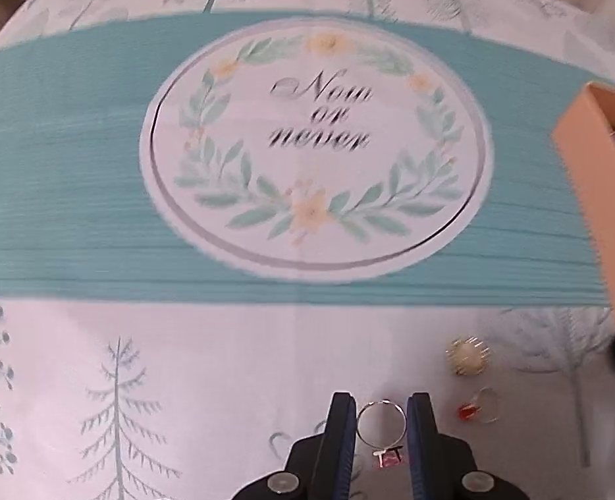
Which one's nearer, the spot at (337, 414) or the spot at (452, 201)?
=> The spot at (337, 414) is the nearer one.
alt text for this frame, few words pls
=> Gripper over small jewelry on a patterned tablecloth
what depth is the pink square stone near (384, 434) at
=> Its depth is about 0.150 m.
does the red stone near (481, 406) sit further than 0.09 m away from the lens
Reply YES or NO.
=> YES
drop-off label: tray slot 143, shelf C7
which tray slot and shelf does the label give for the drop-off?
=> slot 143, shelf C7
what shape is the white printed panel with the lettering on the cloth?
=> It's an oval.
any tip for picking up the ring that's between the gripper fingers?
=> Close gently on the thin band so it doesn't bend, and avoid squeezing the stone.
